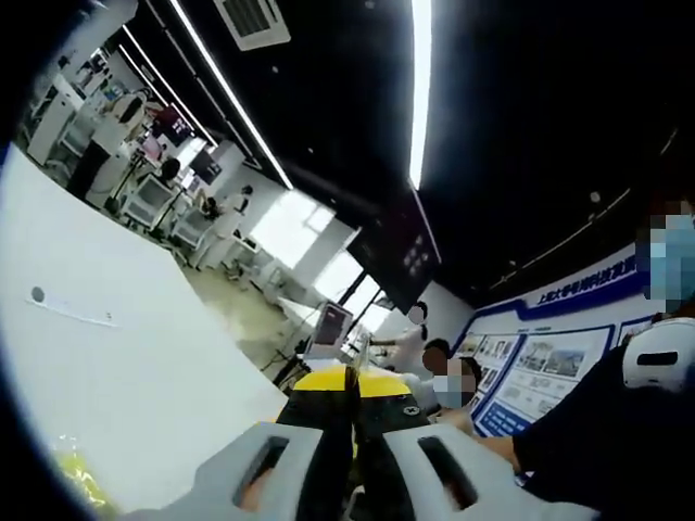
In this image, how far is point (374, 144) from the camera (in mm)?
2788

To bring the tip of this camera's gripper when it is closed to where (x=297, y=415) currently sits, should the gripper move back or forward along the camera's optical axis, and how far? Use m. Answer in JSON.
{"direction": "back", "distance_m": 0.059}

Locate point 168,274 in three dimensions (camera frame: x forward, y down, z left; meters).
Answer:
(0.710, 0.055, 0.736)

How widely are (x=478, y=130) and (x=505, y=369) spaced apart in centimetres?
233.2

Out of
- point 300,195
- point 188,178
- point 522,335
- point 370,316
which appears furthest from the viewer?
point 300,195

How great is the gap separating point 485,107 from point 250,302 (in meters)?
4.319

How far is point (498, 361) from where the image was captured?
2.001 metres

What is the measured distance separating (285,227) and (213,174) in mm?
2552

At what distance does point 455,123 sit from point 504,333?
2.475m

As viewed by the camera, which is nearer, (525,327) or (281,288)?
(525,327)

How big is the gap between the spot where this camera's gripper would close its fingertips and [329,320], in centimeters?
77.2

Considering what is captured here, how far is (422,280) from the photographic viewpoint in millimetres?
1085

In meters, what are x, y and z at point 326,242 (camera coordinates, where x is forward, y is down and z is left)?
(5.220, -0.404, 0.578)

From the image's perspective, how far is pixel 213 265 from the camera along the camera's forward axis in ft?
11.769

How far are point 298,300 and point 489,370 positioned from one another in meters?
3.826

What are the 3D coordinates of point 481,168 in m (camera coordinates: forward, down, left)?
(1.943, -0.933, -1.325)

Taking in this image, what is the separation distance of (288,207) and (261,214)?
737 mm

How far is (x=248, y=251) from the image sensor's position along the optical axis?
14.552 feet

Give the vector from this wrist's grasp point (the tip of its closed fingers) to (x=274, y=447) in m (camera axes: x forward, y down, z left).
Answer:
(-0.075, 0.006, 0.021)

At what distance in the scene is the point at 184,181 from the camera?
8.506 ft

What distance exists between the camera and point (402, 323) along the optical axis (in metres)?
4.334

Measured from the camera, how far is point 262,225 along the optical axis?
542.9cm

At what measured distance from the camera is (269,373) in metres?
2.095

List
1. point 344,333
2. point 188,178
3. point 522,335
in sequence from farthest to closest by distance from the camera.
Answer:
point 188,178 > point 522,335 > point 344,333

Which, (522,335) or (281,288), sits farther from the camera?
(281,288)

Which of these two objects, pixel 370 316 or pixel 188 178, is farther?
pixel 370 316

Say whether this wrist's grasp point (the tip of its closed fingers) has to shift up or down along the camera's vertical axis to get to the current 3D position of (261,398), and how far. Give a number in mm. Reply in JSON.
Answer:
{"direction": "down", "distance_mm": 337}
